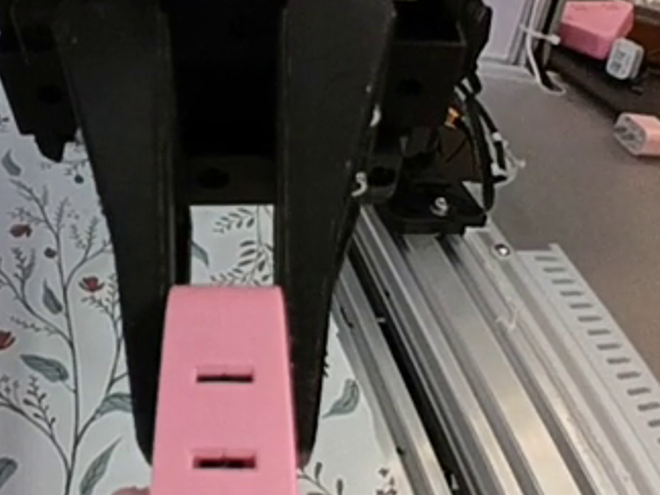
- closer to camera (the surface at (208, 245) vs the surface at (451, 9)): the surface at (451, 9)
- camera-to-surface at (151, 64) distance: 4 inches
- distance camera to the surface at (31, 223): 14 inches
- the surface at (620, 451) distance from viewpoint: 12 inches
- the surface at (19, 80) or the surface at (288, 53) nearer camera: the surface at (288, 53)
